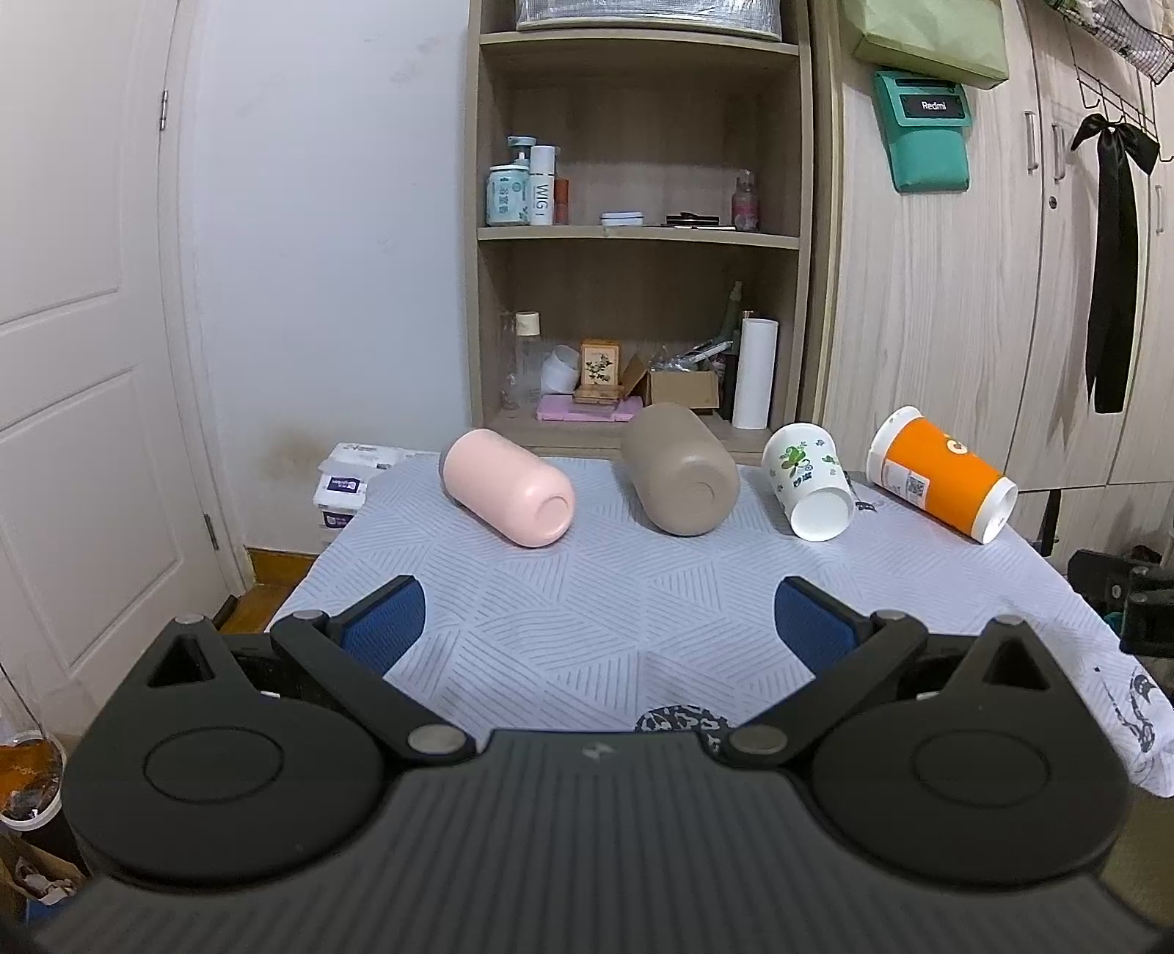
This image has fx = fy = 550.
<question>Give your best guess for how wide the beige bottle @ 682,472 is. Use centimetres.</question>
<answer>7</answer>
<question>Which of the wardrobe and the white roll @ 760,332 is at the front, depth-wise?</question>
<answer>wardrobe</answer>
<question>Does the pink bottle @ 515,492 stretch wider than 2.9 cm? Return a boolean.</question>
<answer>True</answer>
<question>Give the depth of the pink bottle @ 515,492 relative to the camera. Use centimetres.</question>
<answer>36</answer>
